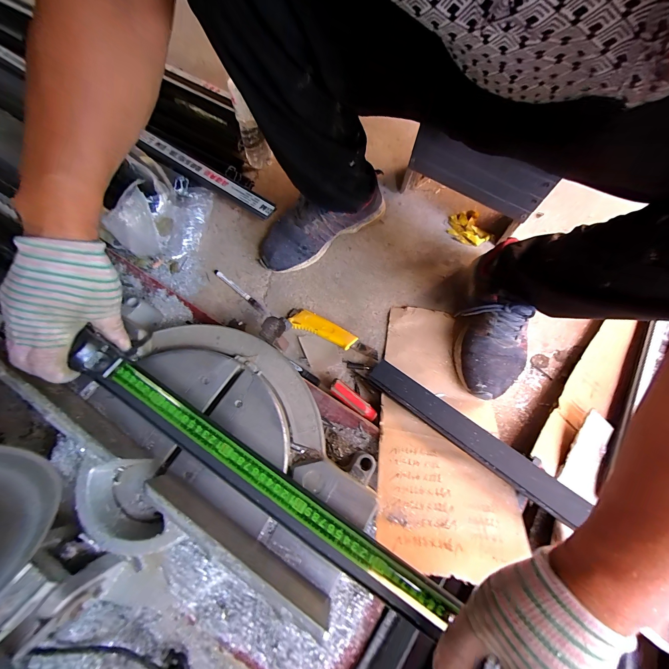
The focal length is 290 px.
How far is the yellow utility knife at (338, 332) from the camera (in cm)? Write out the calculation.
Edges: (287, 315), (378, 354)
Physical size across the line of sight: about 17.9 cm
Apparent size = sqrt((378 - 287)^2 + (354 - 315)^2) = 99 px
Depth = focal length * physical size / apparent size = 290 * 17.9 / 99 = 52.4 cm
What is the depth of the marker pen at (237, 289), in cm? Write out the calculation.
Edges: (213, 271), (267, 313)
Physical size across the line of sight: about 13.1 cm
Apparent size = sqrt((267 - 213)^2 + (313 - 271)^2) = 68 px
Depth = focal length * physical size / apparent size = 290 * 13.1 / 68 = 55.9 cm
